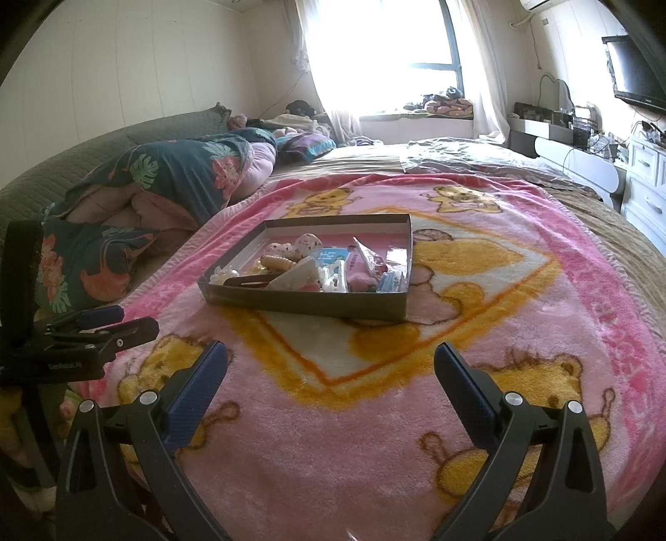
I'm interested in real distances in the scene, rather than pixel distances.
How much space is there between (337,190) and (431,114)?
242.6 cm

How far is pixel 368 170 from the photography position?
3.192 ft

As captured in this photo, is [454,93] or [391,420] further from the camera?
[454,93]

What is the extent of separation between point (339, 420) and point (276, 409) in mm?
57

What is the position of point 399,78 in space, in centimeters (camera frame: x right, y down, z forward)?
(84.0, -237.9, 236.8)

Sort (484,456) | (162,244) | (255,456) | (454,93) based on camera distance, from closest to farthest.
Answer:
(484,456) → (255,456) → (162,244) → (454,93)

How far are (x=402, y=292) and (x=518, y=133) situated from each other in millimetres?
2804

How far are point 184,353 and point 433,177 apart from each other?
0.767 metres

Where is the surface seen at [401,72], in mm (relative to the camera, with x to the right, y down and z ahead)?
(869, -2475, 2343)

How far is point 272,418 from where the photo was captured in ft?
0.631

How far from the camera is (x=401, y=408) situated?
18.6 centimetres

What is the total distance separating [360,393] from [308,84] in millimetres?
3090

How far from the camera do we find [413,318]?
0.926 ft

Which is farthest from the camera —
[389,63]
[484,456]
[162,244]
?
[389,63]

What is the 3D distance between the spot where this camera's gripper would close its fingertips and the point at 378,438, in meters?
0.106

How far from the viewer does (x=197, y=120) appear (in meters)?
1.586

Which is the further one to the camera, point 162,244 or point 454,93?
point 454,93

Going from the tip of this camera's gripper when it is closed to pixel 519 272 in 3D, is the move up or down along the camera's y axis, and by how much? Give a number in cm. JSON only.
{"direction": "up", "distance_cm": 3.7}

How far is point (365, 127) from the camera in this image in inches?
100.62

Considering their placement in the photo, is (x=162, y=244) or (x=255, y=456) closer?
(x=255, y=456)

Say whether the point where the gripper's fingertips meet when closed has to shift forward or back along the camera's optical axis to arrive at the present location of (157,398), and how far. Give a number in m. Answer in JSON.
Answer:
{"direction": "back", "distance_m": 0.065}

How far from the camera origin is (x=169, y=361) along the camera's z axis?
263mm

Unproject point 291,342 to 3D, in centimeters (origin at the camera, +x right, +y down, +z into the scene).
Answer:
(-4.3, 7.7, 27.6)

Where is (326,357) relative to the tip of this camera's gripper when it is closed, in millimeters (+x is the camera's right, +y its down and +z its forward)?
(-5, 49, 121)

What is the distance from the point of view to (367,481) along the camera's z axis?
0.457 ft

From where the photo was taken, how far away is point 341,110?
240.0 cm

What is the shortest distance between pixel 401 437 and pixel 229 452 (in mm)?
144
